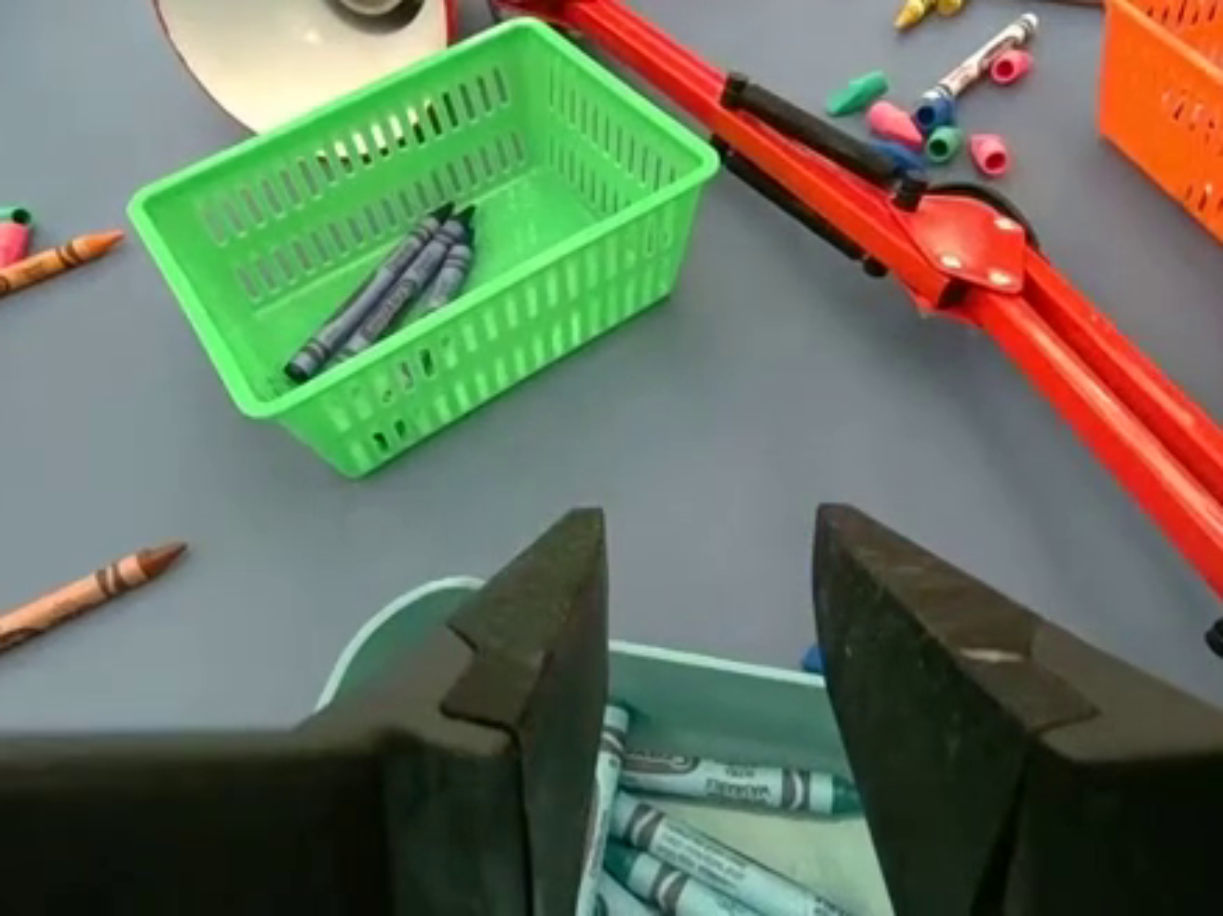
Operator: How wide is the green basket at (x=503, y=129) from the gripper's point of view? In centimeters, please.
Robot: I'd put it at 15.1 centimeters.
